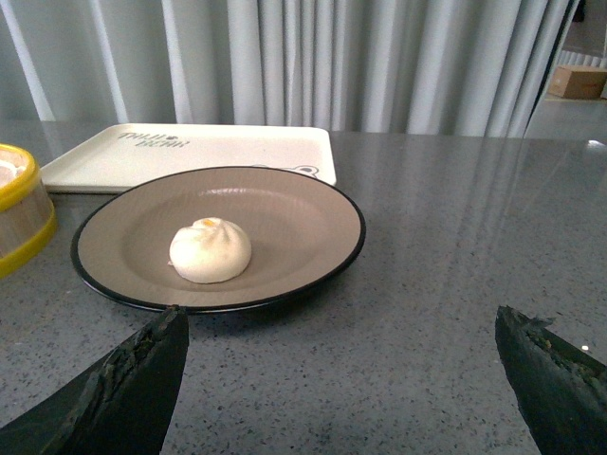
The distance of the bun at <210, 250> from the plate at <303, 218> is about 11.0cm.
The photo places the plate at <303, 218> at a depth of 34.5cm.
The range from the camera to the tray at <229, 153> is 58.5cm.
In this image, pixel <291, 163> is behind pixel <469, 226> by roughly 13.9cm.
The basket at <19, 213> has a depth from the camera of 32.3cm.
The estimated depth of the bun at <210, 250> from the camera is 26.0cm.
